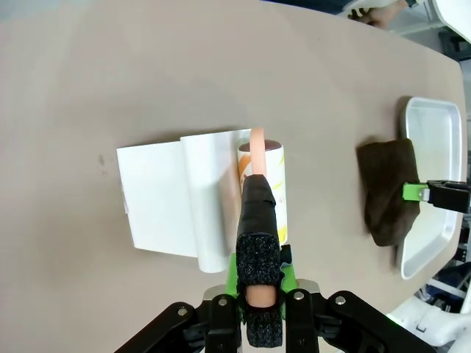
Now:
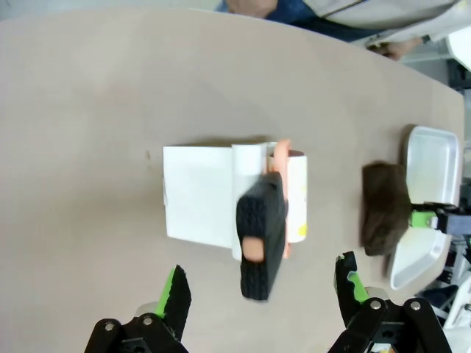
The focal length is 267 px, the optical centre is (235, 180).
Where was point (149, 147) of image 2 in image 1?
[101, 151]
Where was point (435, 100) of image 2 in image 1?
[430, 69]
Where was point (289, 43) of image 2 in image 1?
[253, 17]
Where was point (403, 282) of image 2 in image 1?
[416, 269]
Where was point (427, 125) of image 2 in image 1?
[424, 96]
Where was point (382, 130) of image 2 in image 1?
[374, 105]
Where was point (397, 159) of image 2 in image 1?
[395, 136]
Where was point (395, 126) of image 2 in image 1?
[389, 100]
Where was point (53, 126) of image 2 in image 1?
[4, 142]
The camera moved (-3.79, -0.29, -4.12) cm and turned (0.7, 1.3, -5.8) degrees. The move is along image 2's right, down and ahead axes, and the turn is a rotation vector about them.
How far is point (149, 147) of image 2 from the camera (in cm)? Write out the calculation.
Same point in image 1: (101, 151)
Lens distortion: too large to triangulate
Depth by eye ≈ 27.2 cm
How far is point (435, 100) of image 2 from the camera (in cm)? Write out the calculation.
Same point in image 1: (430, 69)
Lens distortion: too large to triangulate
Depth by eye ≈ 49.6 cm
